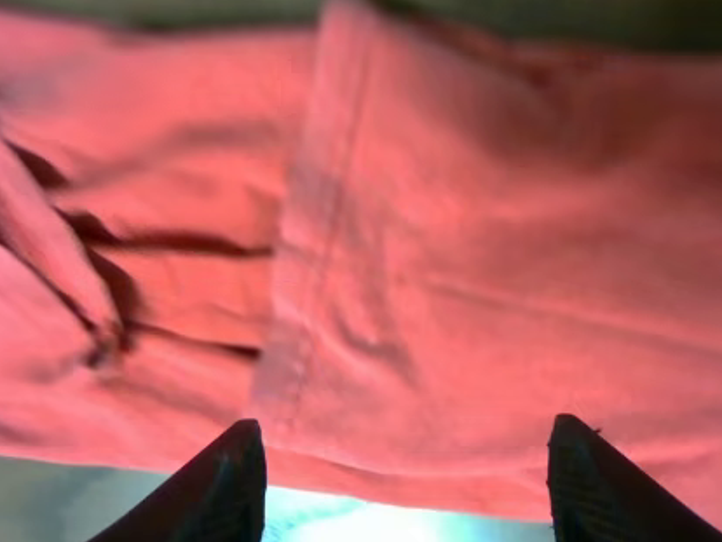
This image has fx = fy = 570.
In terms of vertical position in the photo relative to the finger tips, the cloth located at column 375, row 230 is further up.
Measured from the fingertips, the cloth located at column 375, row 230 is 12 centimetres away.
